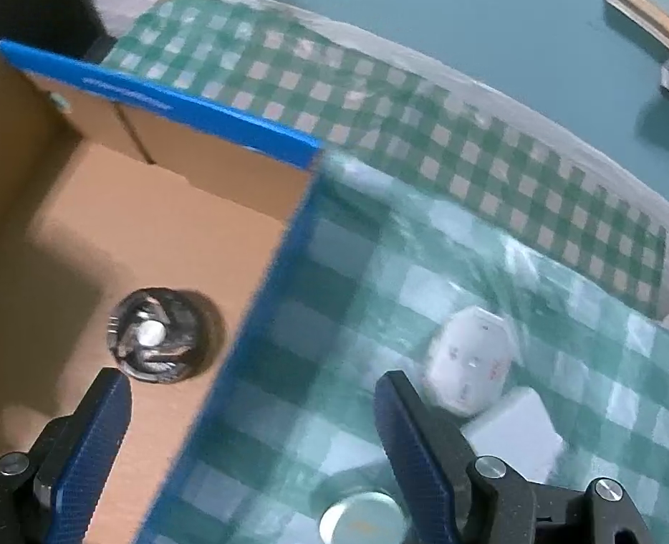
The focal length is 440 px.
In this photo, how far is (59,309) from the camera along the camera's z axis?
0.262 meters

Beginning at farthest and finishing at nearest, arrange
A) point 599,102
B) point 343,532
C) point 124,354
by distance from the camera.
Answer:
point 599,102 → point 124,354 → point 343,532

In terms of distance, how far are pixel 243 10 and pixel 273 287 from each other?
735mm

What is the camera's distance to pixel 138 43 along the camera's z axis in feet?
2.324

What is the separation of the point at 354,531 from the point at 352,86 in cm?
68.8

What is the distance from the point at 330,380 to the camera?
275mm

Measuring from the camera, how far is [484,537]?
62mm

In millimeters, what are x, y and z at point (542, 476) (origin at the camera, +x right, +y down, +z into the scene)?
(141, 130, 243)

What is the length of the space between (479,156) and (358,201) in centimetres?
49.2

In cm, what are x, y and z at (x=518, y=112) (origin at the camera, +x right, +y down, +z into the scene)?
(34.0, -27.7, 70.5)

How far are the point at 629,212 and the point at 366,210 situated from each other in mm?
704

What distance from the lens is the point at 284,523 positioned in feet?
0.813

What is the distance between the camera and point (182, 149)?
0.248 meters

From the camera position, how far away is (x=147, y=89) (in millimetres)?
194

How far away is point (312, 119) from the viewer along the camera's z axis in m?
0.716

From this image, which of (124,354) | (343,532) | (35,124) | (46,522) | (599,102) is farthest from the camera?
(599,102)

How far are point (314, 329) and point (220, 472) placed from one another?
11.0 centimetres

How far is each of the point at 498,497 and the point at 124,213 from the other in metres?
0.291

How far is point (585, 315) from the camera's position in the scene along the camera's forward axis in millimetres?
307

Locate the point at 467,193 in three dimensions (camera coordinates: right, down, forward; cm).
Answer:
(22.4, -12.8, 70.5)

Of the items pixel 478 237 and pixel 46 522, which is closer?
pixel 46 522

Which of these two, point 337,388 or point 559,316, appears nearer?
point 337,388

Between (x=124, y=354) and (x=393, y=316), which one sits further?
(x=393, y=316)
